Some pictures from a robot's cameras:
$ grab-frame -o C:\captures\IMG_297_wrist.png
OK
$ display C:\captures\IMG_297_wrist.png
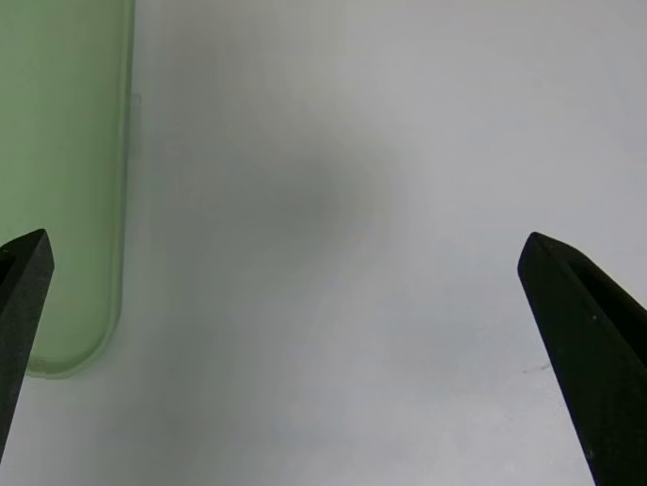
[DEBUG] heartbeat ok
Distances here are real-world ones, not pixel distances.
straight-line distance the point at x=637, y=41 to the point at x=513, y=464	192 millimetres
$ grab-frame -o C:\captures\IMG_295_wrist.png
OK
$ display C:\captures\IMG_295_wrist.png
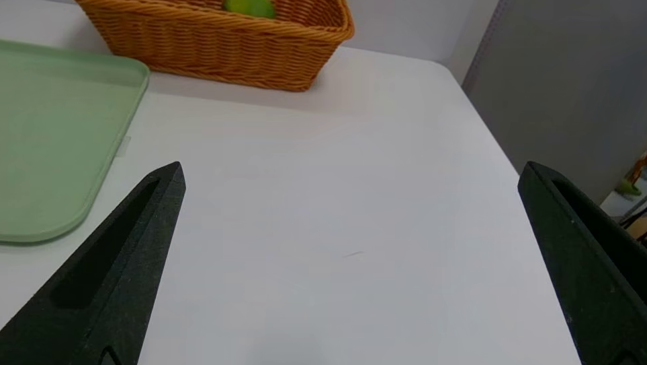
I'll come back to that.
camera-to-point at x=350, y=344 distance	272 millimetres
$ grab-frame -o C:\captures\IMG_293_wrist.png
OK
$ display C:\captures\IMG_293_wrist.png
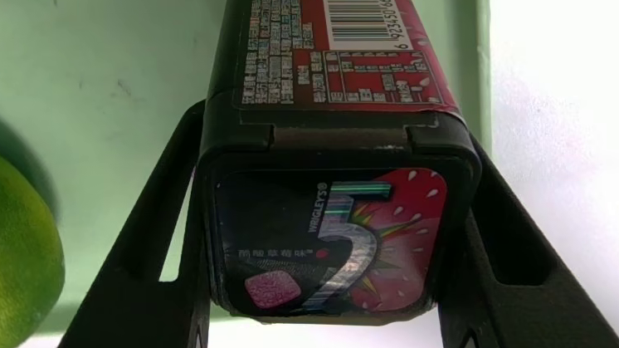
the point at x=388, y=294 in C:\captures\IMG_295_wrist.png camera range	309 millimetres
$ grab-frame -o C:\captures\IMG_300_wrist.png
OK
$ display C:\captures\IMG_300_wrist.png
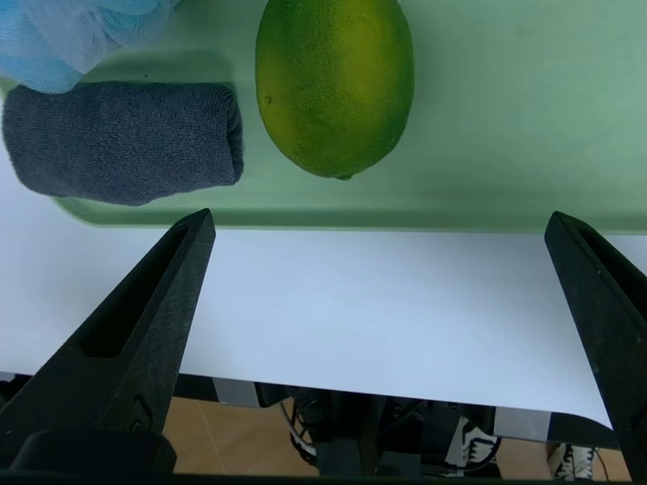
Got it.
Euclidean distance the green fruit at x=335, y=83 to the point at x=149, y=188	114 millimetres
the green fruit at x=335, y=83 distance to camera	158 millimetres
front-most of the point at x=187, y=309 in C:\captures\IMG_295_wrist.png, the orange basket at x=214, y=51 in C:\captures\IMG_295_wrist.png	the point at x=187, y=309 in C:\captures\IMG_295_wrist.png
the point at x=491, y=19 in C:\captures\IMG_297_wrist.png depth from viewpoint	295 millimetres
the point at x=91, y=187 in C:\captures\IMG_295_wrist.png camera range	326 millimetres
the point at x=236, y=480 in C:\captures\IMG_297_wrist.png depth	283 millimetres
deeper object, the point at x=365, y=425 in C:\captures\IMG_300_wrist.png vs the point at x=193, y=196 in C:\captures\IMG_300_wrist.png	the point at x=365, y=425 in C:\captures\IMG_300_wrist.png
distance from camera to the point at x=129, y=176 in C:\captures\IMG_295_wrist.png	348 millimetres
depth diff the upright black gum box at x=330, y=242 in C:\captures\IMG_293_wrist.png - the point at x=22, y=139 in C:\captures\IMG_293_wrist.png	-88 millimetres
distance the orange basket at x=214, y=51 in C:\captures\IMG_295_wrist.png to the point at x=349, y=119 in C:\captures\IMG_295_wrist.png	162 millimetres
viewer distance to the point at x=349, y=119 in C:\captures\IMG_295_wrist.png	489 millimetres
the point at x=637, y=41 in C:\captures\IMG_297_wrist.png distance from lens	293 millimetres
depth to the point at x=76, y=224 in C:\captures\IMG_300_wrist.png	314 millimetres
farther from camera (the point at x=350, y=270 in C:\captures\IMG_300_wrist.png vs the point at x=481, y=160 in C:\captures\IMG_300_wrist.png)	the point at x=350, y=270 in C:\captures\IMG_300_wrist.png
